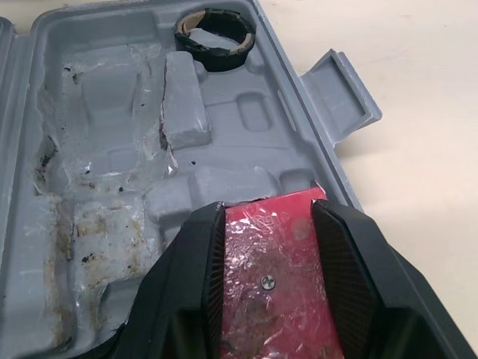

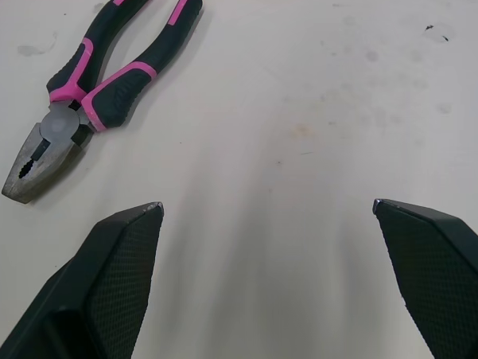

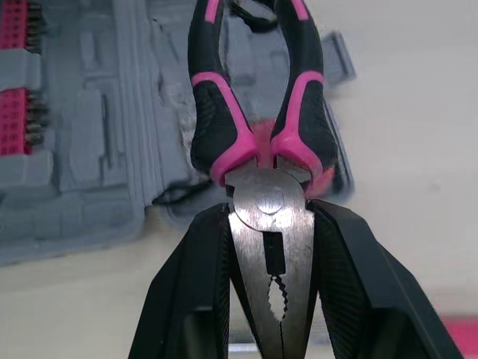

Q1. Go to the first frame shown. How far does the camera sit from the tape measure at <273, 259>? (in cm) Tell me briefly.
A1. That's 9.3 cm.

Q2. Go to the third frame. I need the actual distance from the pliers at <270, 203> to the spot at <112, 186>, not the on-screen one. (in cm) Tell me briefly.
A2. Estimated: 14.4 cm.

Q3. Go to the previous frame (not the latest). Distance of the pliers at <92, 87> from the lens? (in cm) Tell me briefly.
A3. Its depth is about 18.0 cm.

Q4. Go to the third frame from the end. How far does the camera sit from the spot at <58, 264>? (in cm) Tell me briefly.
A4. Looks like 10.6 cm.

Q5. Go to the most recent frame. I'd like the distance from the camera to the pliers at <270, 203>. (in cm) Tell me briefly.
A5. The pliers at <270, 203> sits about 8.5 cm away.

